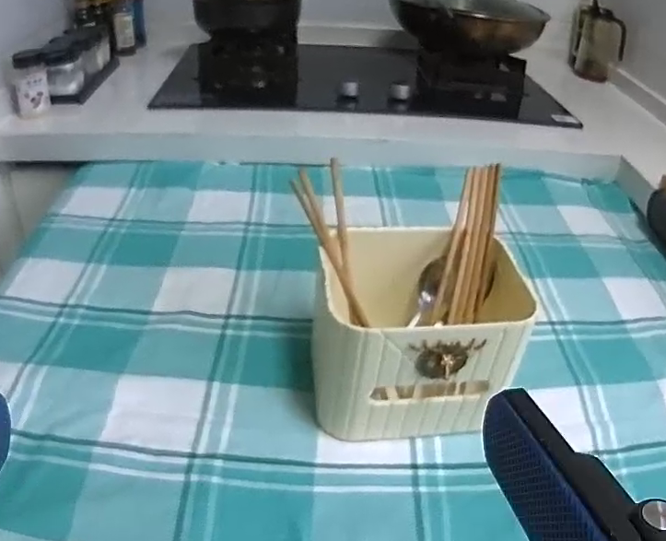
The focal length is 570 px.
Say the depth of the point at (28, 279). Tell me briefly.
The z-distance from the camera to the point at (28, 279) is 57.7 cm.

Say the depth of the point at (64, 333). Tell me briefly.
The z-distance from the camera to the point at (64, 333) is 51.7 cm.

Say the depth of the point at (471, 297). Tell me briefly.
The z-distance from the camera to the point at (471, 297) is 48.1 cm.

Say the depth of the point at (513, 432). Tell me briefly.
The z-distance from the camera to the point at (513, 432) is 10.3 cm.

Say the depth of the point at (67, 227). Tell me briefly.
The z-distance from the camera to the point at (67, 227) is 66.9 cm.

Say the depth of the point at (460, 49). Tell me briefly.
The z-distance from the camera to the point at (460, 49) is 94.8 cm.

